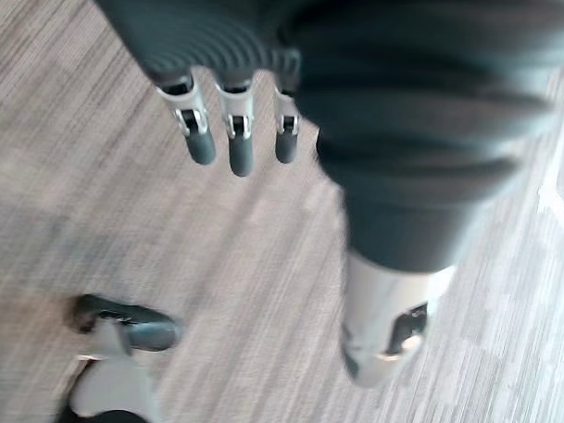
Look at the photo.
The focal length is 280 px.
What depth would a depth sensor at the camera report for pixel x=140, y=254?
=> 54.6 cm
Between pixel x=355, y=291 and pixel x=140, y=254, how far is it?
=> 52.2 cm
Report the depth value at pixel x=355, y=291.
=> 12.6 cm
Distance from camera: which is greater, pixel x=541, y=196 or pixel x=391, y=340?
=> Pixel x=541, y=196
